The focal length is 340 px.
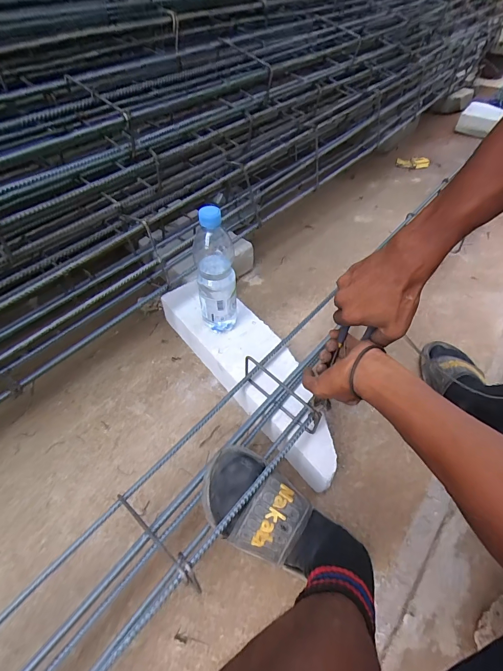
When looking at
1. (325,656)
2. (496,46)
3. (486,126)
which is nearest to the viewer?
(325,656)

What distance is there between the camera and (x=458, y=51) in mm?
1216

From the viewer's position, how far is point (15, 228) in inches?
18.52

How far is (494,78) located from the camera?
1948mm

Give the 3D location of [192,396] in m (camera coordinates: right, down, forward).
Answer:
(-0.112, 0.116, 0.657)

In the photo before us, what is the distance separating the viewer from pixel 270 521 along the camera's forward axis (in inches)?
16.07

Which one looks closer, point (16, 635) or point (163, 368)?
point (16, 635)

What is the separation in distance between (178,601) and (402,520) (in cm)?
34.0

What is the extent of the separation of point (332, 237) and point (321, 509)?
2.417ft

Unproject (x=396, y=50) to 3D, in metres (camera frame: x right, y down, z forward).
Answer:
(0.458, -0.899, 1.087)

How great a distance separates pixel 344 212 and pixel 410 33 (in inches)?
23.08

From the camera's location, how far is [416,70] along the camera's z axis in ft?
3.476

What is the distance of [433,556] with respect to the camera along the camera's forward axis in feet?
1.641

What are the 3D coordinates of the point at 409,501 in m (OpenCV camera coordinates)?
(0.247, 0.260, 0.539)

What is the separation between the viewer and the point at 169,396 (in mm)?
661

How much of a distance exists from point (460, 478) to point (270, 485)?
0.225 m

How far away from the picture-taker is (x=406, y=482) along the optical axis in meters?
0.557

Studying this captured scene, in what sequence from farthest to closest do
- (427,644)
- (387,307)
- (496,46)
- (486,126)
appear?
(496,46) > (486,126) > (427,644) > (387,307)

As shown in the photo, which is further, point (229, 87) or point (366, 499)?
point (229, 87)

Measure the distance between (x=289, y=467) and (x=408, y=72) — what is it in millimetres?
1192

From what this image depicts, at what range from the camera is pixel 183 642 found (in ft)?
1.409

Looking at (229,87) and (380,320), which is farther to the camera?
(229,87)

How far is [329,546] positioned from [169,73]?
3.061 ft
